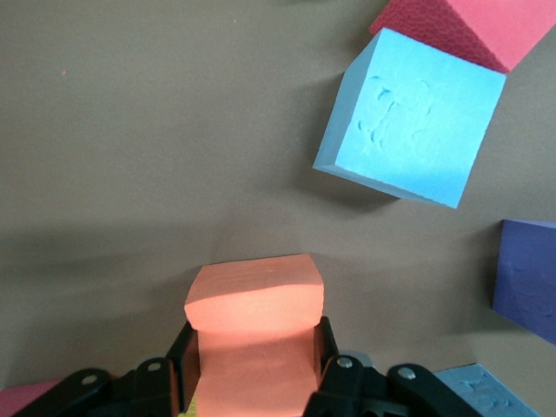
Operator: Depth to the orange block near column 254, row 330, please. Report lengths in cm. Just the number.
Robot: 14.1
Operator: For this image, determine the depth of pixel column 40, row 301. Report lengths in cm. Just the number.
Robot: 20.0
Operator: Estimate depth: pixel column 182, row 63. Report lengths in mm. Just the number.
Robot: 191
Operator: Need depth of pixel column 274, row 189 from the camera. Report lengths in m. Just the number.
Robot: 0.201
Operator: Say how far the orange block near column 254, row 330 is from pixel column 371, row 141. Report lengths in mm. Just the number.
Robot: 94
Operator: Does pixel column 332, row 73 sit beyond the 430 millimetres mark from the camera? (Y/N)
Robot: N.
